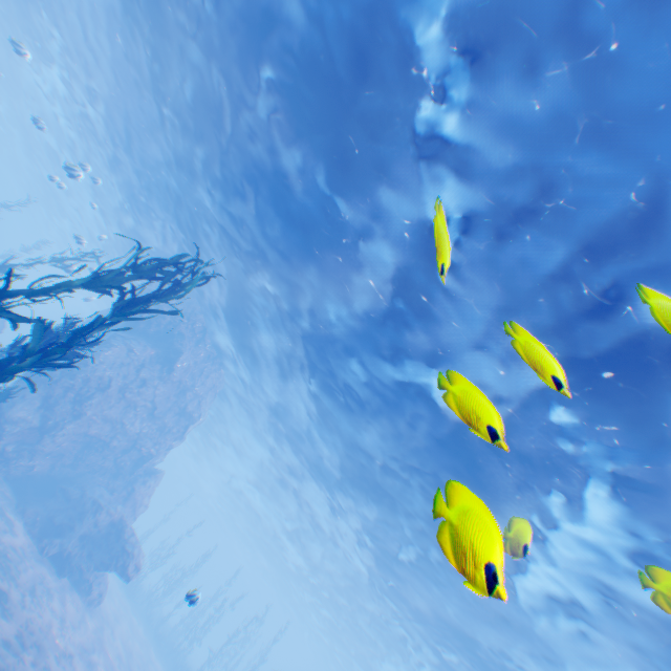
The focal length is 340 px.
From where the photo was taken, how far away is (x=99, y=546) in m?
16.7

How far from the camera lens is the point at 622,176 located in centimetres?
638

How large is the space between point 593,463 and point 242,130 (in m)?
16.0

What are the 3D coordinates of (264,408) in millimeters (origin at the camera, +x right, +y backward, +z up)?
(-5000, -23703, -5148)

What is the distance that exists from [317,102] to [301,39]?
62.0 inches

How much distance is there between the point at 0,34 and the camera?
27062mm

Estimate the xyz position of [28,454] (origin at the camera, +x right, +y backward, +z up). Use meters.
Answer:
(-15.22, -16.66, -5.91)

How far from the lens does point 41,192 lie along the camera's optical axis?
1703 inches

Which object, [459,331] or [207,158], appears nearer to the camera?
[459,331]

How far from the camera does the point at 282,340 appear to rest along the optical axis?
17.8 metres

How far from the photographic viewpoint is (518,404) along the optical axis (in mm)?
9977

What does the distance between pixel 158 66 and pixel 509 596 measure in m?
27.4

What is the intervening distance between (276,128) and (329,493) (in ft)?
68.4

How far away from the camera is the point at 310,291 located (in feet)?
47.1

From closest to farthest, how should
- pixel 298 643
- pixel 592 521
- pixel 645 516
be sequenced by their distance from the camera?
pixel 645 516 → pixel 592 521 → pixel 298 643

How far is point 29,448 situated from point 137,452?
557 cm

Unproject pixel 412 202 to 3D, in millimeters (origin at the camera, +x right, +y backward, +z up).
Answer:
(2175, -9469, 3743)

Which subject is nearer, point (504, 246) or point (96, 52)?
point (504, 246)

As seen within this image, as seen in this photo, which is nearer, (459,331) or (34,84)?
(459,331)

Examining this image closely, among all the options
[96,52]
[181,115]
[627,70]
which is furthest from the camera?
[96,52]

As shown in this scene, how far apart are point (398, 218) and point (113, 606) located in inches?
1117

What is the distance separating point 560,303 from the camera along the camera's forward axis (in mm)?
8039

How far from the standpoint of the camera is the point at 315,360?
54.1 feet
